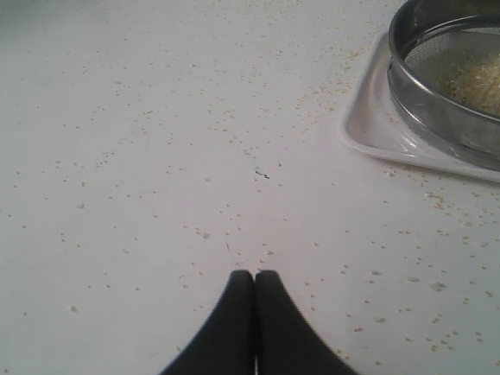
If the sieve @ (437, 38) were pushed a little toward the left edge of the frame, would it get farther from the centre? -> No.
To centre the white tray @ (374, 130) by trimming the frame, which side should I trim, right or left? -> Left.
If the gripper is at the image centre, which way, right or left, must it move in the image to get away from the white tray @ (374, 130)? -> Left.
